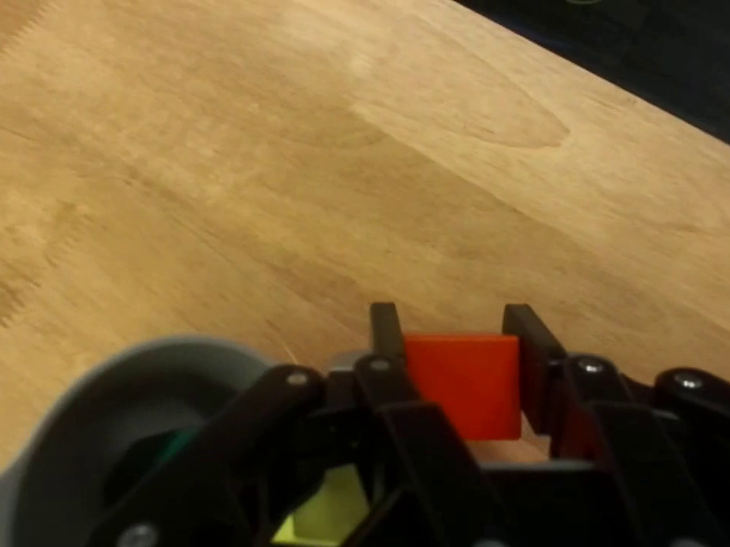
What's the camera depth reading for point (136,186)?
A: 65cm
B: 23cm
C: 38cm
Answer:
B
Q: distance between point (136,186) and point (267,76)?
A: 7cm
B: 16cm
Answer:
A
How far does point (451,434) sit from point (575,314)?
A: 27cm
B: 14cm
Answer:
B
